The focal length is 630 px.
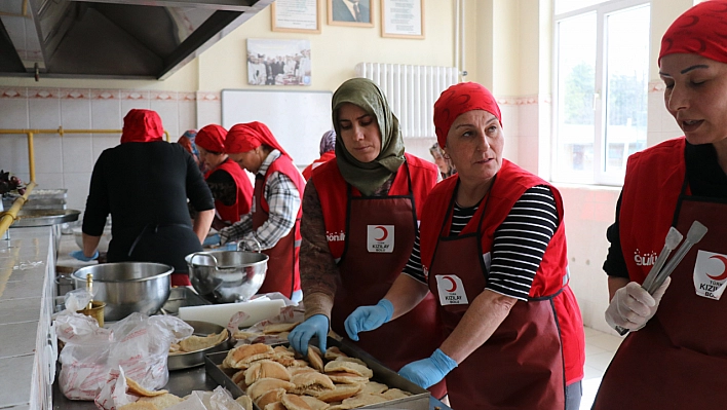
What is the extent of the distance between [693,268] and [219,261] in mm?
1737

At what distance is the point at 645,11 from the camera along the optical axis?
5.21 metres

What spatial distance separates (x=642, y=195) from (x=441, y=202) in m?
0.60

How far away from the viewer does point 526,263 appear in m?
1.65

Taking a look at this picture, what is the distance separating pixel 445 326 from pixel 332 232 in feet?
1.67

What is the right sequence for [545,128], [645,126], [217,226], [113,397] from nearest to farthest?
[113,397]
[217,226]
[645,126]
[545,128]

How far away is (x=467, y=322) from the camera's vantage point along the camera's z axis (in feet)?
5.39

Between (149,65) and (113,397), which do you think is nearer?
(113,397)

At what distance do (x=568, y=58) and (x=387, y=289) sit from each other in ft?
15.5

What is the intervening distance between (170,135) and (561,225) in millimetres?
4521

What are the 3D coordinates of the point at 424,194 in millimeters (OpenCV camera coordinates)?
(212, -36, 2193)

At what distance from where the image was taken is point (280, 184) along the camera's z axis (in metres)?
3.33

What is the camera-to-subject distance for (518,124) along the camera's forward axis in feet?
21.5

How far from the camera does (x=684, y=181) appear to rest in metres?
1.41

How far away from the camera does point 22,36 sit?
2.50 meters

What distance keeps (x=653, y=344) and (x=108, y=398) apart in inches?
48.7

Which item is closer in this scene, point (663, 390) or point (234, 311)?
point (663, 390)

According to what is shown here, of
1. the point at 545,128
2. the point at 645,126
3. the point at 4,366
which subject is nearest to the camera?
the point at 4,366

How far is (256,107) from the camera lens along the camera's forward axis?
227 inches

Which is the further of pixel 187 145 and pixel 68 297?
pixel 187 145

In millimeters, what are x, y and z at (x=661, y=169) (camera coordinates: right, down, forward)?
(690, -83, 1463)

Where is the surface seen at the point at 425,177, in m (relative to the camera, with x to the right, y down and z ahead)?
(0.22, -0.10, 2.21)

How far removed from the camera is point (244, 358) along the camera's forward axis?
162cm
